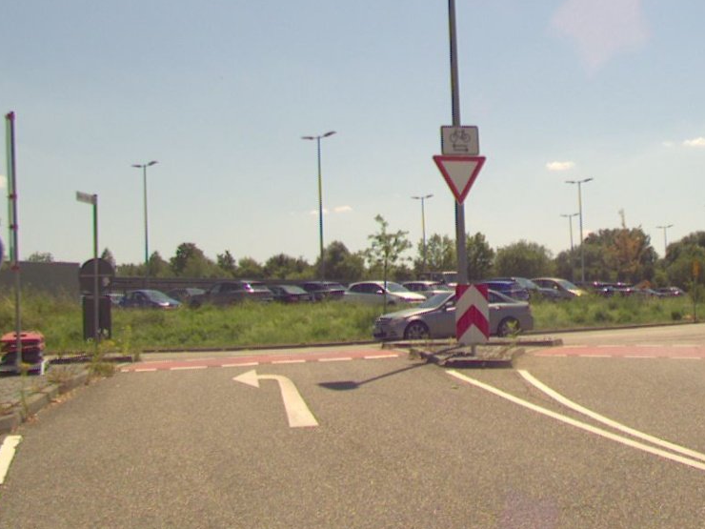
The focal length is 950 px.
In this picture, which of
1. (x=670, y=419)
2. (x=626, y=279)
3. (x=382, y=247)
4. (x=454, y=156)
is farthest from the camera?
(x=626, y=279)

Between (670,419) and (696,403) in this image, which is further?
(696,403)

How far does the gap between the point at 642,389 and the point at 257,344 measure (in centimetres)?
2127

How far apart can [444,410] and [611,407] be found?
2.06 meters

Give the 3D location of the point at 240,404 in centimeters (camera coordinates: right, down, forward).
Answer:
(-131, 163, 1166)

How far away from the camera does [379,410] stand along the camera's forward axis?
10.8 metres

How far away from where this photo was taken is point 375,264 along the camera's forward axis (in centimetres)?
3444

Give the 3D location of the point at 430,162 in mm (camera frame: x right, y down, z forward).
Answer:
(1181, -1464, 14020)

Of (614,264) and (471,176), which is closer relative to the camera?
(471,176)

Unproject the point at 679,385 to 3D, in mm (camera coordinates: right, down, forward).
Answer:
(5063, 1822, 14274)

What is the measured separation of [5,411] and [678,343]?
109 ft

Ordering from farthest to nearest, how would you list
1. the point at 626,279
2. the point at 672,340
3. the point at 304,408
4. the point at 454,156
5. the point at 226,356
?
1. the point at 626,279
2. the point at 672,340
3. the point at 226,356
4. the point at 454,156
5. the point at 304,408

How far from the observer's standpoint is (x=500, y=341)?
486 inches

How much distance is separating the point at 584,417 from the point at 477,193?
493 centimetres

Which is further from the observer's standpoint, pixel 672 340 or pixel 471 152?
pixel 672 340

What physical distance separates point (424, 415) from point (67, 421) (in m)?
3.80

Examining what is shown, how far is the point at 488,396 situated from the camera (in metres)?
11.5

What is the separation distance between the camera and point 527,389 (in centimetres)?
1291

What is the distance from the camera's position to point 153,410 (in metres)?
11.7

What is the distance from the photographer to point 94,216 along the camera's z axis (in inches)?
671

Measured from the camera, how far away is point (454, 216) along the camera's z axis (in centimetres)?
1406

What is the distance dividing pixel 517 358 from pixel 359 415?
488 centimetres

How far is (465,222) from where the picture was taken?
14.1 meters
